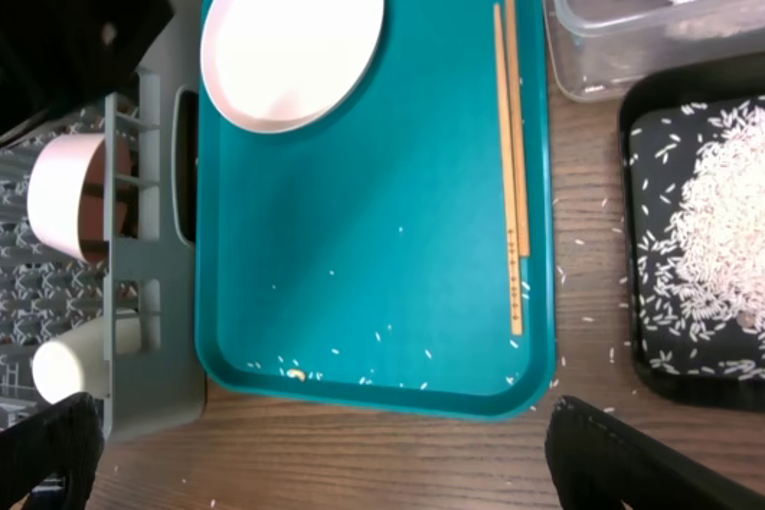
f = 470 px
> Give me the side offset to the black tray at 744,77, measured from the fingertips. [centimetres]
right 23.8
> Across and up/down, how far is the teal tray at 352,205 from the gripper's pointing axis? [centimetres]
right 2.3 / down 5.7
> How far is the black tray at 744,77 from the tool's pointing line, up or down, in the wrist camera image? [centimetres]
up 5.1
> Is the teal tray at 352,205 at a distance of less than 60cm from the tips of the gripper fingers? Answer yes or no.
Yes.
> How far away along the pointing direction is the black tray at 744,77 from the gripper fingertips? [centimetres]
20.9
